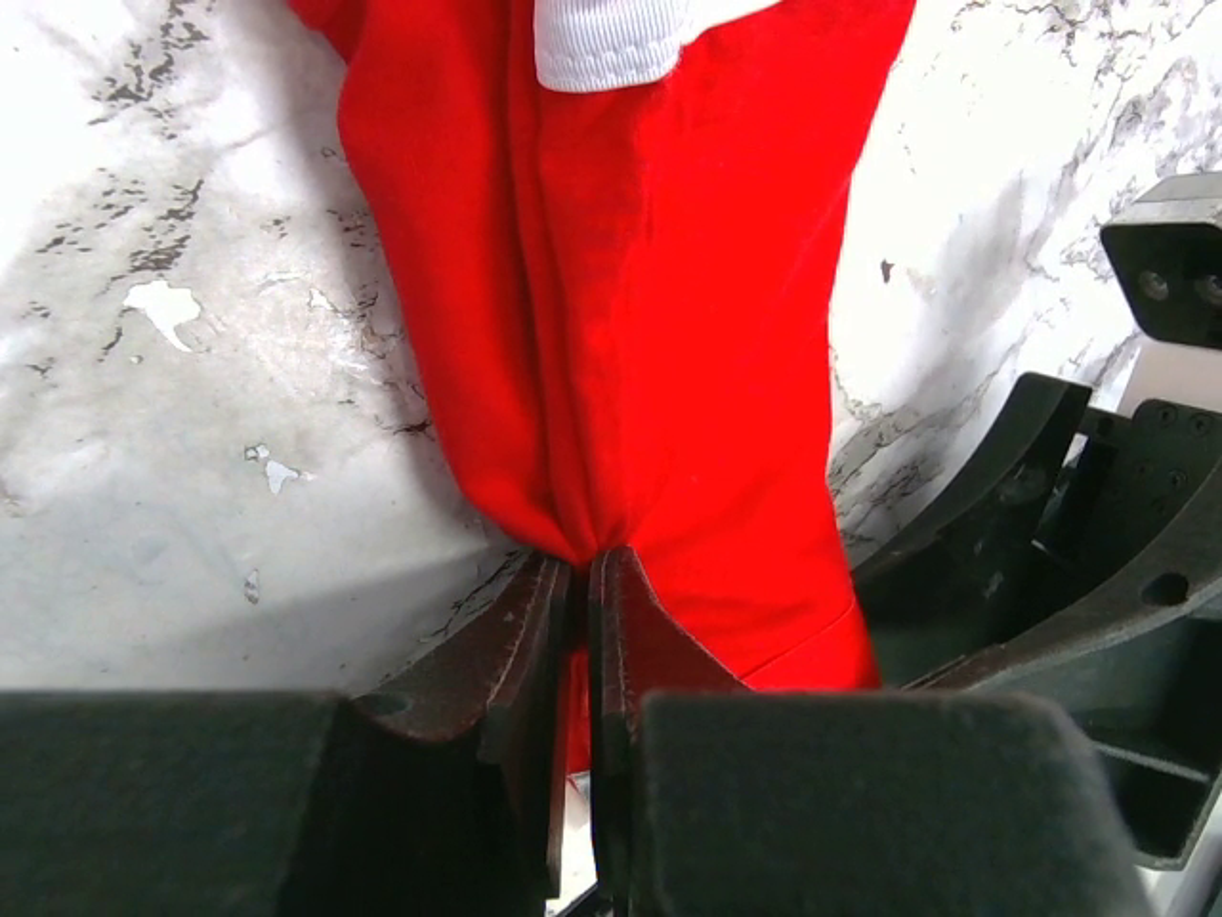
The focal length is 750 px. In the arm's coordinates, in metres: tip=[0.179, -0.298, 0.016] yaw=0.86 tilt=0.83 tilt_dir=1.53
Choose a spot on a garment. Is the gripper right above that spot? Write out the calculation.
Garment: pixel (613, 256)
Going straight down, the gripper lands at: (560, 548)
Offset right in the image ≈ -0.008 m (measured in the arm's xy plane; from this camera angle, the point appears right of the landing spot)
Offset up in the image ≈ 0.062 m
Image right, in the arm's axes = (cos(yaw), sin(yaw)) = (cos(0.86), sin(0.86)) = (0.652, 0.758)
Image up, in the arm's axes = (-sin(yaw), cos(yaw)) = (-0.758, 0.652)
Move = offset right × image right + offset up × image up = -0.008 × (0.652, 0.758) + 0.062 × (-0.758, 0.652) = (-0.052, 0.034) m
New position = tip + move = (0.179, -0.298) + (-0.052, 0.034) = (0.127, -0.264) m
Length of the move = √((-0.052)² + 0.034²) = 0.062 m
Lined up (within 0.02 m)? 0.062 ≥ 0.02, so no
